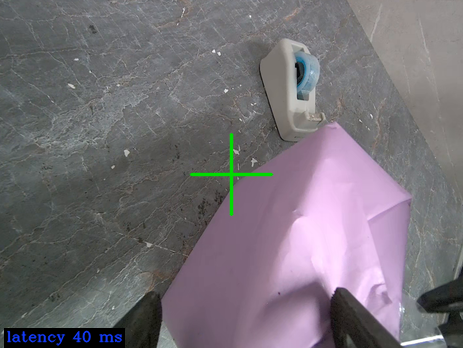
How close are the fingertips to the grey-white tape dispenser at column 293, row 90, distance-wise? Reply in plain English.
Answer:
The separation between the fingertips and the grey-white tape dispenser at column 293, row 90 measures 9.8 inches.
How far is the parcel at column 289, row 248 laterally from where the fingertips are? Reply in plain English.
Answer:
To line the gripper up with the parcel at column 289, row 248, it needs to move 0.7 inches to the right.
